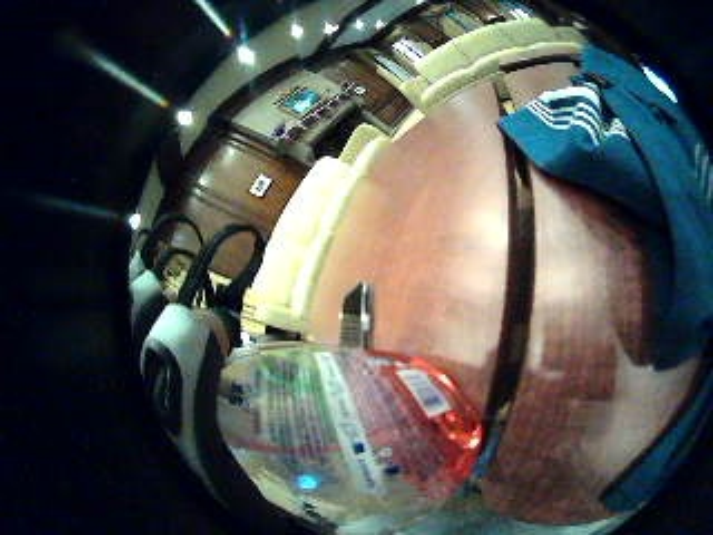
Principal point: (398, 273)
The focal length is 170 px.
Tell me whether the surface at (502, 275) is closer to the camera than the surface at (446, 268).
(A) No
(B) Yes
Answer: (B)
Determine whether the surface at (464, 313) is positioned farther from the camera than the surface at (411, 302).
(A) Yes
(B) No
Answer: (B)
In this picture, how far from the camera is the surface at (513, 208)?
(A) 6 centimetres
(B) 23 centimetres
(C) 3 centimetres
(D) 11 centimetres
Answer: (D)
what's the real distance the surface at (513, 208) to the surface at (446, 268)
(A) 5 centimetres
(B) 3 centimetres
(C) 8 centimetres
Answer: (C)
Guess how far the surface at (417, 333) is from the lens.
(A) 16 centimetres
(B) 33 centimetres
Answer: (A)
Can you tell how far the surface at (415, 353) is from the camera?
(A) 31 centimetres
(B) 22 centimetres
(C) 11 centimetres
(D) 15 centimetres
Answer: (D)
